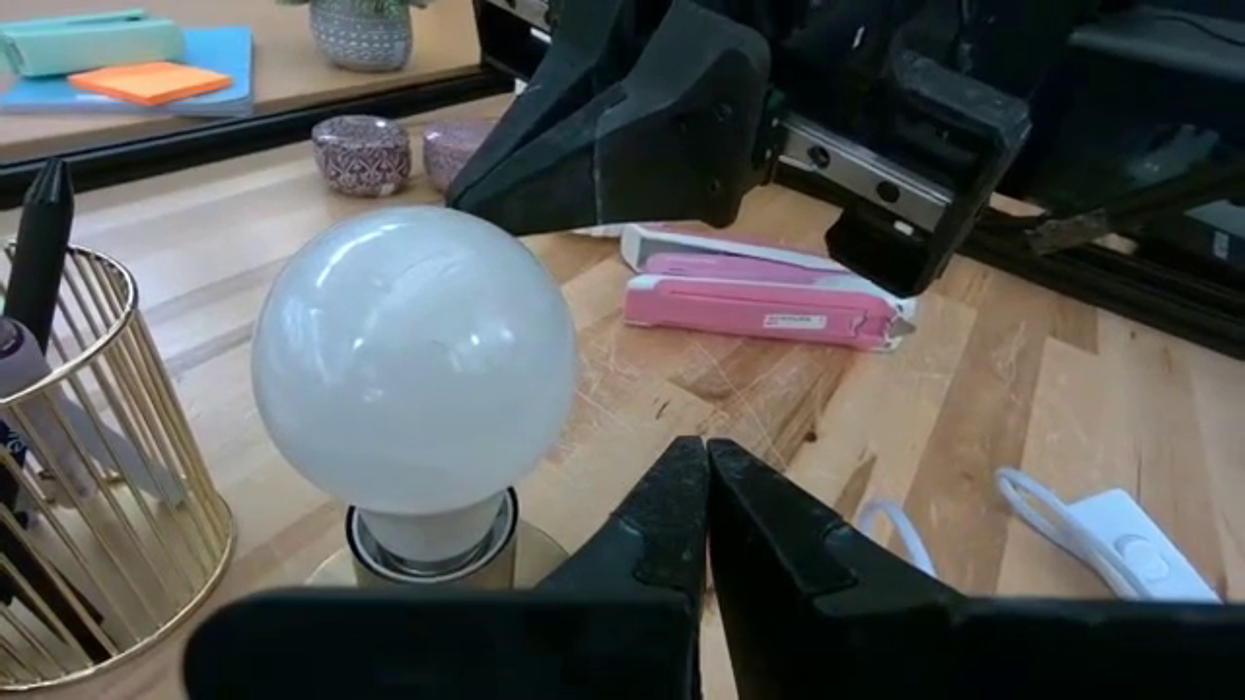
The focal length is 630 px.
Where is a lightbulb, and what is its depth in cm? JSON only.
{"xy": [413, 360], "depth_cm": 10.1}
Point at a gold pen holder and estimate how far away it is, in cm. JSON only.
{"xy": [113, 518], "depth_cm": 17.0}
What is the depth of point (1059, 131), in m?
0.628
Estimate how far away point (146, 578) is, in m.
0.182
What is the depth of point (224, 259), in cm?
35.2
